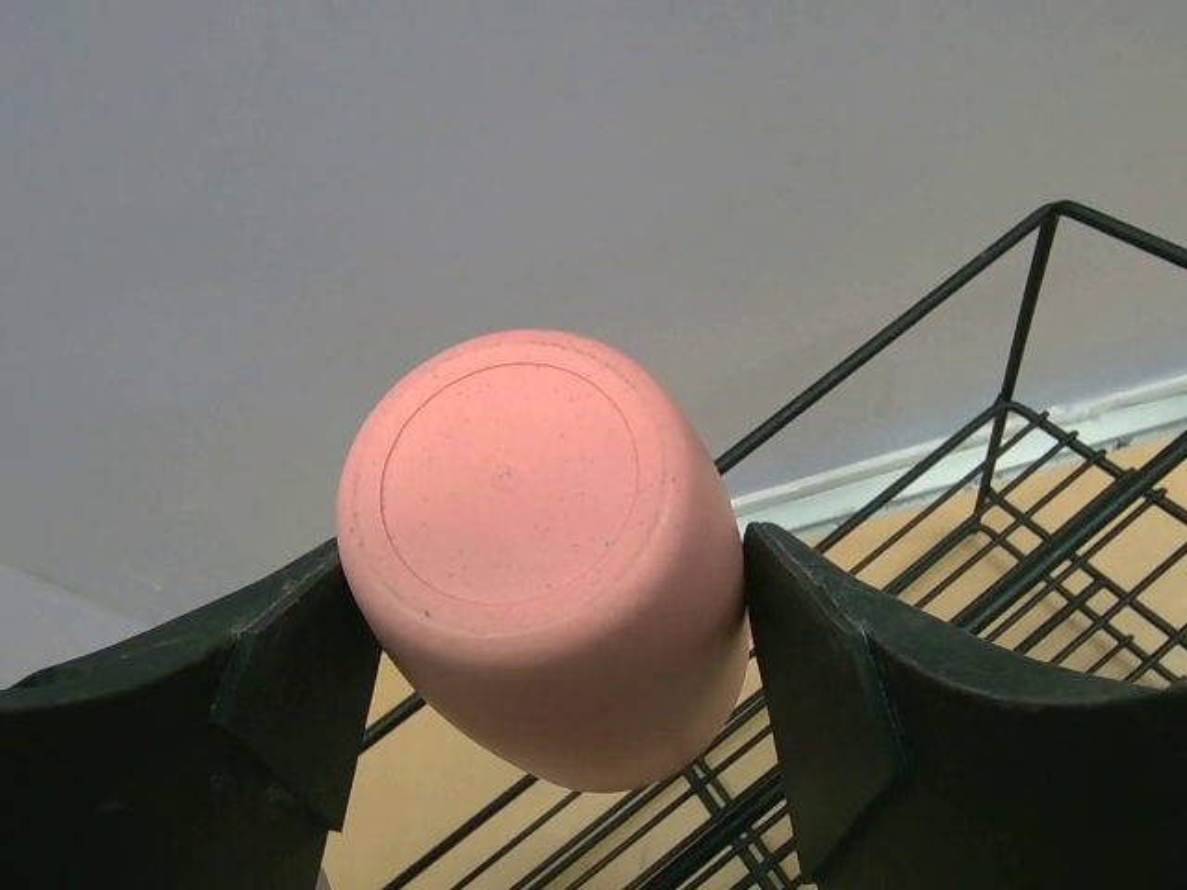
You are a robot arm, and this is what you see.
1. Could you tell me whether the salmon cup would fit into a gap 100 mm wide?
yep
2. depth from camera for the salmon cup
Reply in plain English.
In camera coordinates, the salmon cup has a depth of 101 mm.
